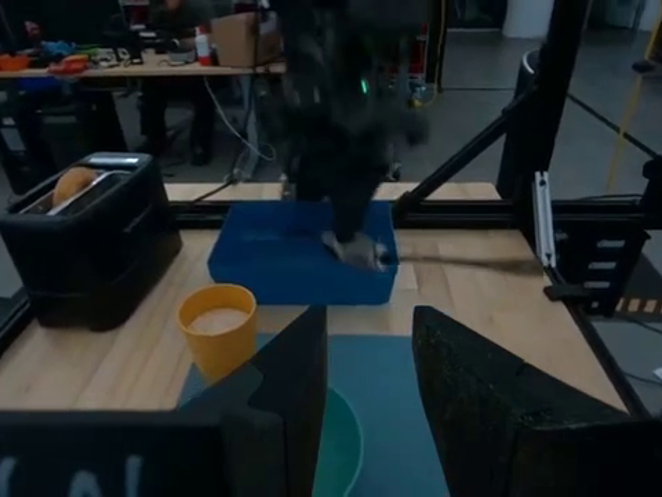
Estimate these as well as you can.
distance from camera to the cluttered workbench near (59, 68): 287 cm
the cardboard box near (243, 33) z-depth: 260 cm
depth of point (309, 162): 42 cm
distance camera to point (618, 126): 365 cm
